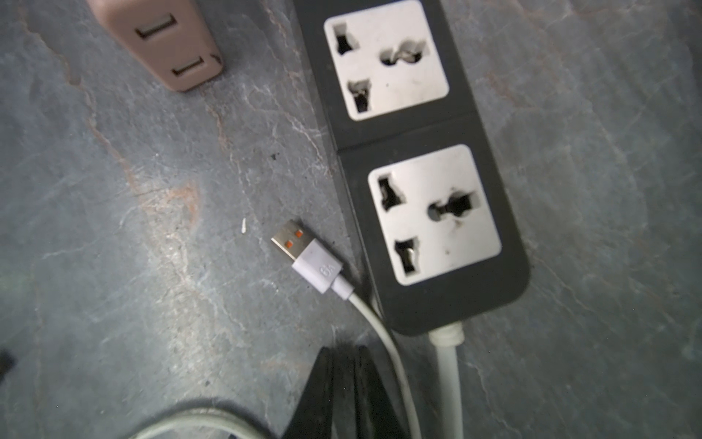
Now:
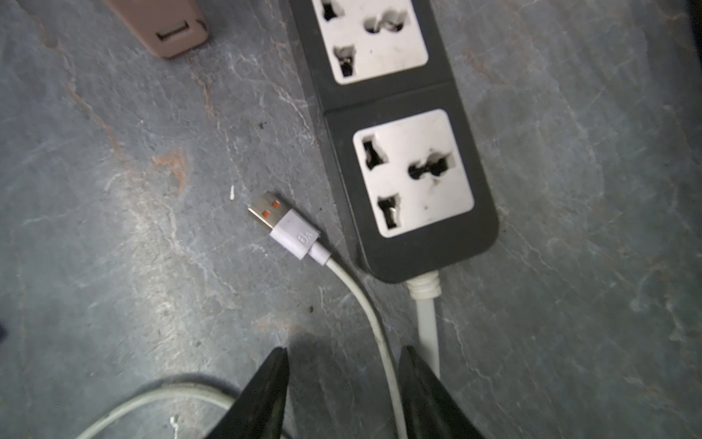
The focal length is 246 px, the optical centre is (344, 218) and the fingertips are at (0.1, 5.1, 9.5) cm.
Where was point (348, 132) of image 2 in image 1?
[363, 171]
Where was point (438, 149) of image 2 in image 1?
[461, 188]
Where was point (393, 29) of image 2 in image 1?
[410, 59]
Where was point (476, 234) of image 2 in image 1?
[504, 282]
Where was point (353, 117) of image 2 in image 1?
[368, 156]
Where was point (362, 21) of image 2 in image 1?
[378, 53]
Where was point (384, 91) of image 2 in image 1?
[401, 126]
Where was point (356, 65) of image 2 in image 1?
[371, 100]
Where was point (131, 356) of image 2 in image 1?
[140, 394]
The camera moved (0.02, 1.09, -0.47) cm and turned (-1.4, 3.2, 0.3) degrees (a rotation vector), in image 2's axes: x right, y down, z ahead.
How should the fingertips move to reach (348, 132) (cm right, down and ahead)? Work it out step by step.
Match in image 1: (363, 171)
Lens distortion: small, but non-square pixels can throw off triangulation
Depth by eye ≈ 8.1 cm
Right of the camera ≈ 0.1 cm
Down from the camera ≈ -2.6 cm
Offset = (right, down, depth) − fingertips = (0.1, -2.6, 8.1) − (0.1, 5.1, 9.5) = (0.0, -7.7, -1.4) cm
Between the fingers? no
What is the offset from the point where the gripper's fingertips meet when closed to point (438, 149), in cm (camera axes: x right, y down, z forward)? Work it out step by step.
Match in image 1: (461, 188)
Lens distortion: small, but non-square pixels can throw off triangulation
Depth by eye ≈ 8.3 cm
Right of the camera = (x − centre x) × depth ÷ focal length = (438 − 344) × 8.3 ÷ 246 = 3.2 cm
Down from the camera = (y − centre y) × depth ÷ focal length = (149 − 218) × 8.3 ÷ 246 = -2.3 cm
Offset = (right, down, depth) − fingertips = (3.2, -2.3, 8.3) − (0.1, 5.1, 9.5) = (3.1, -7.4, -1.2) cm
Between the fingers? no
